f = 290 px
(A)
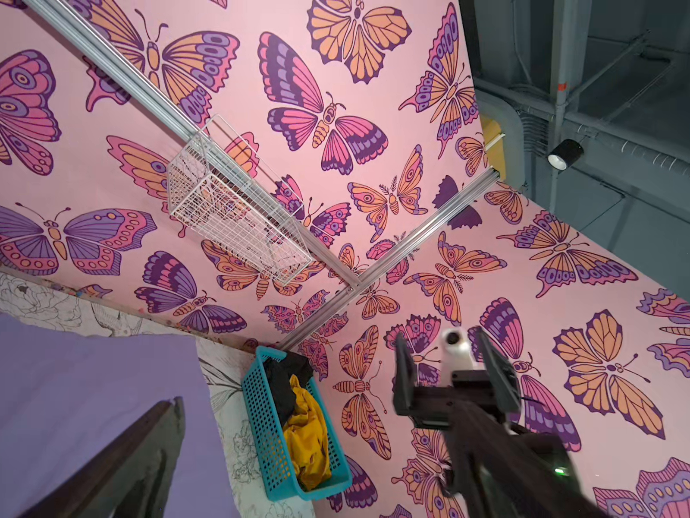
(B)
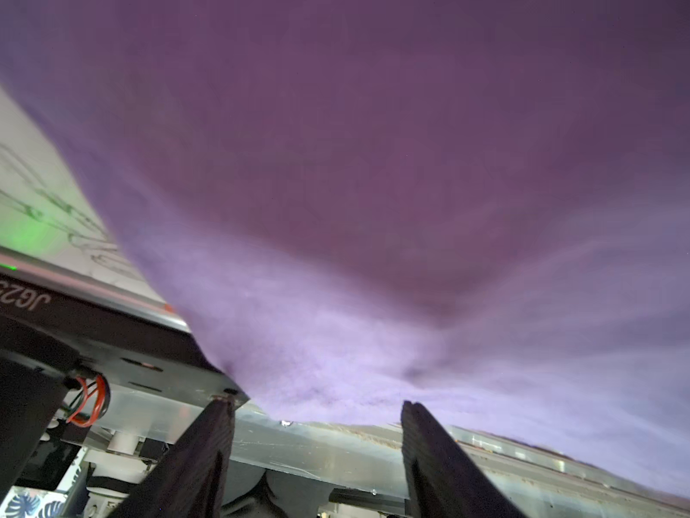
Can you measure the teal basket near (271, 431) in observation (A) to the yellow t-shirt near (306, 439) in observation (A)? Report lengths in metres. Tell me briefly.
roughly 0.094 m
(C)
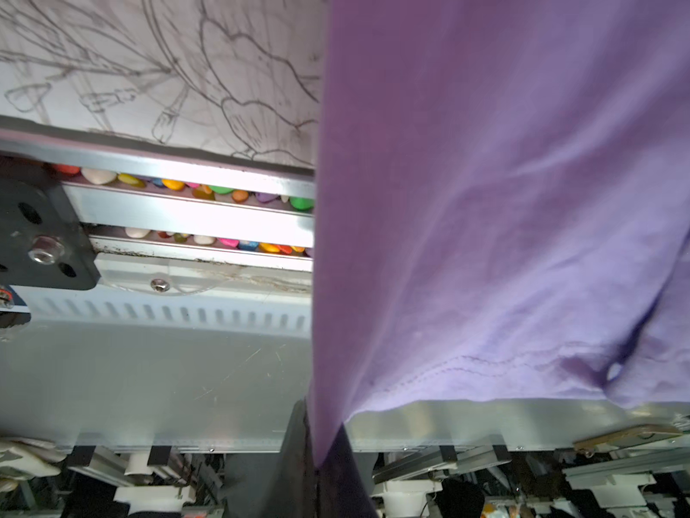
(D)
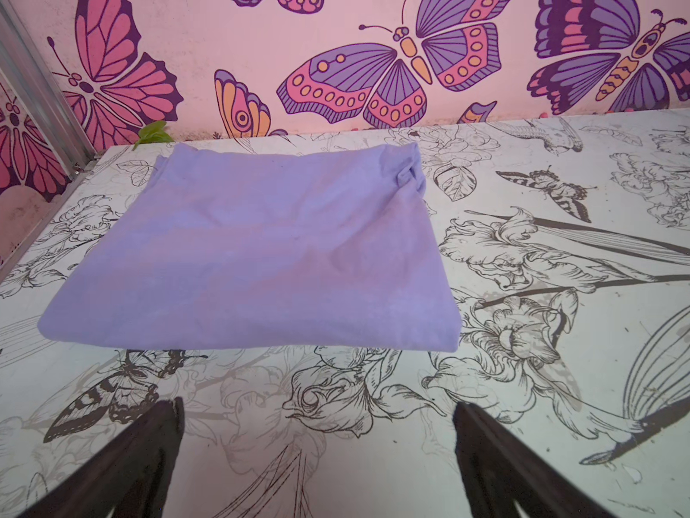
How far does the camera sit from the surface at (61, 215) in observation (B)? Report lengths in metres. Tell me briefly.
Estimated at 0.062 m.
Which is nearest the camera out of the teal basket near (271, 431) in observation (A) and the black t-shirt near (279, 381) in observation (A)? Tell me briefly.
The closer one is the teal basket.
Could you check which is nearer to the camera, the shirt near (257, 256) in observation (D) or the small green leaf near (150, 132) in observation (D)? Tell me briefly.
The nearer one is the shirt.
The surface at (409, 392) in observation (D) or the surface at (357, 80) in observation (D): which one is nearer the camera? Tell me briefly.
The closer one is the surface at (409, 392) in observation (D).
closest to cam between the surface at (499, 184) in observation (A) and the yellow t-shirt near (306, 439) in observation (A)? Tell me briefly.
It looks like the yellow t-shirt near (306, 439) in observation (A) is nearer.
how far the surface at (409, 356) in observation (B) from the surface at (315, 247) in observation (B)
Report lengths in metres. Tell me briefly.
About 0.050 m, straight-line.
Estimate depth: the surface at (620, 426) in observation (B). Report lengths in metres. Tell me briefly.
Maybe 0.115 m.
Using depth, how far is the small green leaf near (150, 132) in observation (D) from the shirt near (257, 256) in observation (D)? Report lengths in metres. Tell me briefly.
Roughly 0.306 m in a straight line.
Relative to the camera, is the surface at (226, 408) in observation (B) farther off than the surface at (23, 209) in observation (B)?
Yes
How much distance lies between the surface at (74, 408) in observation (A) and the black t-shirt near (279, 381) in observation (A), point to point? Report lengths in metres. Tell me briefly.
Best guess: 0.443 m.
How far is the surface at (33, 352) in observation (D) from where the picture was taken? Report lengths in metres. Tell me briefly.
The camera is 0.181 m from the surface at (33, 352) in observation (D).
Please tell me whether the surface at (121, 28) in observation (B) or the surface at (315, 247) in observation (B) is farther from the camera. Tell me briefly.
My answer is the surface at (315, 247) in observation (B).
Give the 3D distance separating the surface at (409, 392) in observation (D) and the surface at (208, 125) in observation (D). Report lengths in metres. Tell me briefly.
Roughly 0.402 m.
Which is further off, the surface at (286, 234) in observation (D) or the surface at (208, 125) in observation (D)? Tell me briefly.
The surface at (208, 125) in observation (D).
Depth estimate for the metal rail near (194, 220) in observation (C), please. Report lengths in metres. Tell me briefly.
The metal rail near (194, 220) in observation (C) sits about 0.131 m away.
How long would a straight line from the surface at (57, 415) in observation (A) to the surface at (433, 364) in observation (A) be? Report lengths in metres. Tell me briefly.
approx 0.774 m
